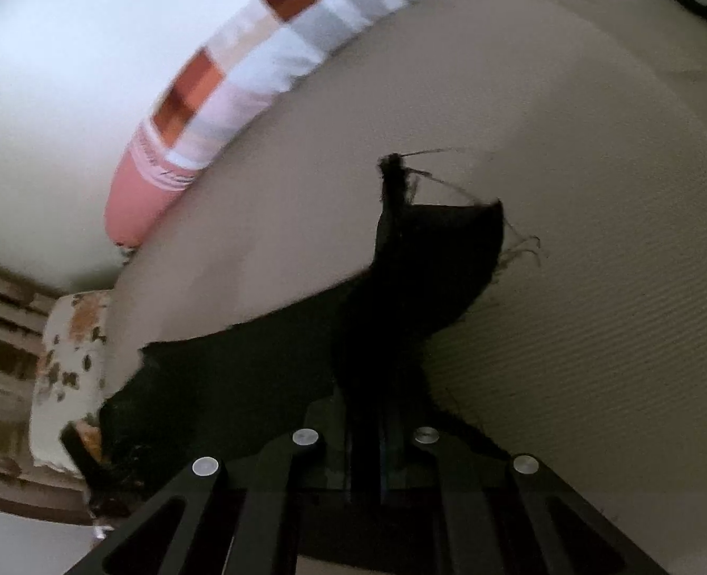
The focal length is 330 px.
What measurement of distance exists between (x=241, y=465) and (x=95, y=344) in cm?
98.4

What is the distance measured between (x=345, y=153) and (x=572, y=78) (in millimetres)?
203

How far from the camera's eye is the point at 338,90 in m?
0.32

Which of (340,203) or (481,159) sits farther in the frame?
(340,203)

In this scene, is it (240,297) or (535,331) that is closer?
(535,331)

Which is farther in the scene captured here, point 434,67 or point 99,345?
point 99,345

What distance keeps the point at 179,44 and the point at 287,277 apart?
45.0cm

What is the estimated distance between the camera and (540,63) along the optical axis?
175 mm

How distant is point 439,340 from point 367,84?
0.27 meters

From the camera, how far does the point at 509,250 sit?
16.5 centimetres

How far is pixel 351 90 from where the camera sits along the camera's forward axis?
0.993 ft

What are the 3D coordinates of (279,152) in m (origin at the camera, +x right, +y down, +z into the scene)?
(-0.087, -0.156, 0.349)

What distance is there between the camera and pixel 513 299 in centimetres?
15.7

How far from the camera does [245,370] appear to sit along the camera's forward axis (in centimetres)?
25.7

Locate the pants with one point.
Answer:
(433, 258)

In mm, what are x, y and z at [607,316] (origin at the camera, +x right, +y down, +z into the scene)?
(125, 14, 124)

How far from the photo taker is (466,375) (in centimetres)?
16.1

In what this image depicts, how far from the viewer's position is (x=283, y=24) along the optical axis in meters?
0.30
